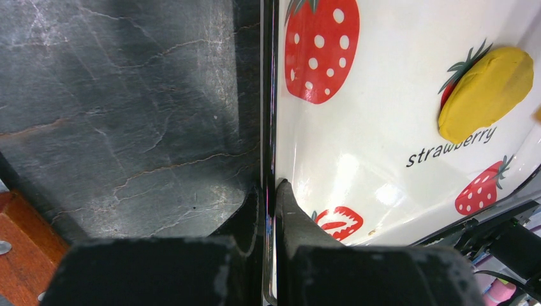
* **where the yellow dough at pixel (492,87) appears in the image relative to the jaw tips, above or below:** above
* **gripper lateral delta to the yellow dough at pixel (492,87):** right: 15.1 cm
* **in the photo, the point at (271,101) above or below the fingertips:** above
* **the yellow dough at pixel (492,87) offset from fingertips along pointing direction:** 7.3 cm
